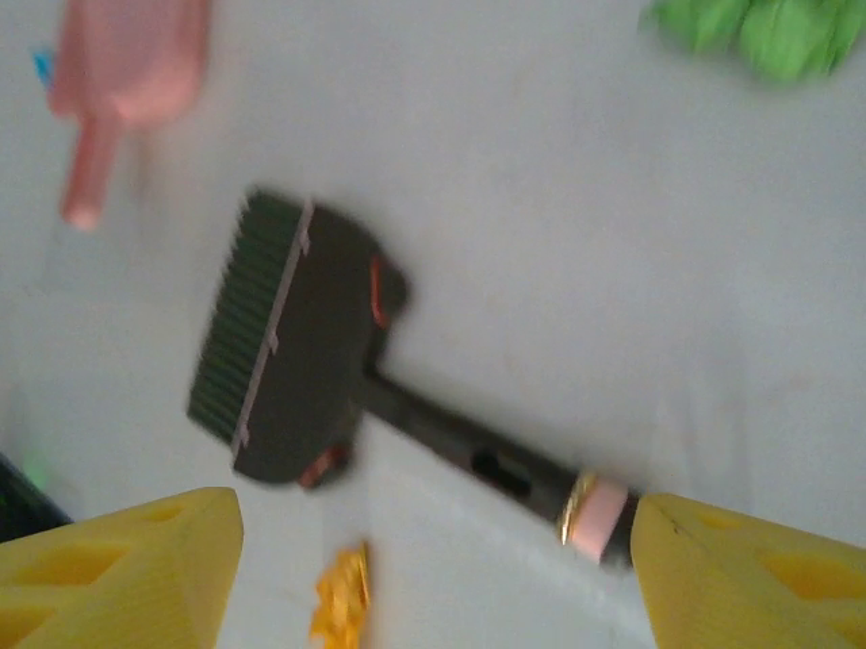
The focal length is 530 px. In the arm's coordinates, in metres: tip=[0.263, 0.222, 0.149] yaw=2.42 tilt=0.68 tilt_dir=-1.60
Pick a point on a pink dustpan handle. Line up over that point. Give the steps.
Pink dustpan handle: pixel (100, 134)
Going straight down, the gripper lands at: (592, 419)
Error right in the image ≈ -0.301 m
Error up in the image ≈ 0.164 m
Image right, in the arm's axes = (cos(yaw), sin(yaw)) = (cos(2.42), sin(2.42)) = (-0.751, 0.661)
Image up, in the arm's axes = (-sin(yaw), cos(yaw)) = (-0.661, -0.751)
Move = error right * image right + error up * image up = -0.301 * (-0.751, 0.661) + 0.164 * (-0.661, -0.751) = (0.118, -0.322) m
New position = tip + move = (0.263, 0.222) + (0.118, -0.322) = (0.381, -0.100) m
Length of the move = sqrt(0.118^2 + (-0.322)^2) = 0.343 m
Lined up before the move (within 0.02 m)? 0.343 >= 0.02, so no
